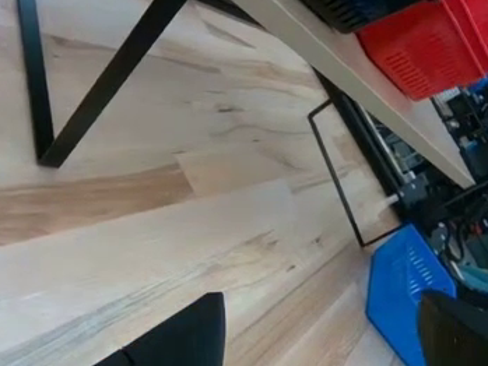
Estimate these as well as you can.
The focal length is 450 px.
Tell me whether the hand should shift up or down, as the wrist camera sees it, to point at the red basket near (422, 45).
up
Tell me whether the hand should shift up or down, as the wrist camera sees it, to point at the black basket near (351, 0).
up
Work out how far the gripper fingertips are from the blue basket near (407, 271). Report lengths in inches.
15.6 in
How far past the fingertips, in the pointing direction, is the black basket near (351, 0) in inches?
6.5 in
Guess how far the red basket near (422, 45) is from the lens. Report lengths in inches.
11.9 in
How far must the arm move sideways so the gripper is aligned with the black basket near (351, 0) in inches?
1.0 in right
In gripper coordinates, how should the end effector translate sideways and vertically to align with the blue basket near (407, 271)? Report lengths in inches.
4.9 in right, then 5.8 in down
